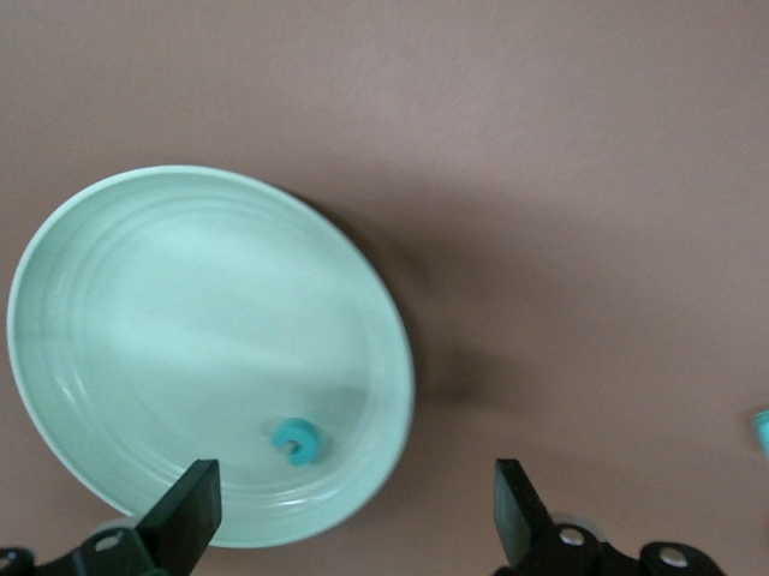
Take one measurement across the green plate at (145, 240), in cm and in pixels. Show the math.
Real span ~ 19.4 cm
Edge pixels: (12, 284), (409, 425)
Span in pixels = sqrt((409 - 12)**2 + (425 - 284)**2) = 421 px
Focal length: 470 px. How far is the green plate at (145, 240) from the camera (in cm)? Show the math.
Depth = focal length * real span / span in pixels = 470 * 19.4 / 421 = 21.7 cm
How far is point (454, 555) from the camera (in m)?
0.268
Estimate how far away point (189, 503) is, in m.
0.127
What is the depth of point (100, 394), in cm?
24.5
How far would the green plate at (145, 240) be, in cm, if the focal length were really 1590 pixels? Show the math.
Depth = focal length * real span / span in pixels = 1590 * 19.4 / 421 = 73.3 cm
